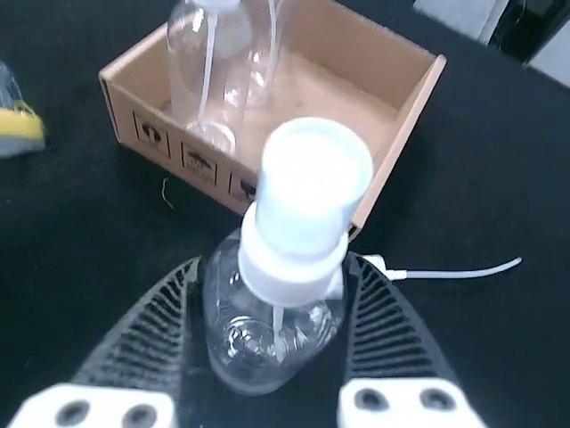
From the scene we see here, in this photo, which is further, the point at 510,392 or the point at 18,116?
the point at 510,392

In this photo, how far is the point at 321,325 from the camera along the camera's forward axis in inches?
4.59

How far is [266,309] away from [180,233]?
12.7cm

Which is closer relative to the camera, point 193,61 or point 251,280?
point 251,280

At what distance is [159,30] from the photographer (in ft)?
0.749

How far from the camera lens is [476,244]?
25.3 cm

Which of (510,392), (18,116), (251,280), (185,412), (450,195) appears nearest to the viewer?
(185,412)

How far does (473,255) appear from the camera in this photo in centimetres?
24.9

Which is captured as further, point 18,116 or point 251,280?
point 18,116

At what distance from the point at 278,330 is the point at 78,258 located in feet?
0.468

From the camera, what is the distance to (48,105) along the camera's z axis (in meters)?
0.257

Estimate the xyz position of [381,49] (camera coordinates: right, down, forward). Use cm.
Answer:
(7.0, -11.0, 28.0)

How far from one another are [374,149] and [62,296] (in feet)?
0.670

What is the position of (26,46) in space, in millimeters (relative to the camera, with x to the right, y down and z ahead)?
(-175, -112, 279)

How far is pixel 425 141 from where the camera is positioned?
0.956ft

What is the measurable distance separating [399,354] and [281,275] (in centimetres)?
3.1

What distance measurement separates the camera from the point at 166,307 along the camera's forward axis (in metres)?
0.100

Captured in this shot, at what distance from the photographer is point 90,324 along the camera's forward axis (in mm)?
197

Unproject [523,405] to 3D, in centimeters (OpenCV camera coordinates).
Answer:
(12.6, 10.1, 20.9)

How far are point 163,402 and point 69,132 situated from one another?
22.2cm

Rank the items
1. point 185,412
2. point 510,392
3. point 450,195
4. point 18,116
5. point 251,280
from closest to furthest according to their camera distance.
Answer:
point 185,412 < point 251,280 < point 18,116 < point 510,392 < point 450,195

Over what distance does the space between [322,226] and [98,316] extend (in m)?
0.160

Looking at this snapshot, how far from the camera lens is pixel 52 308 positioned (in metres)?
0.198
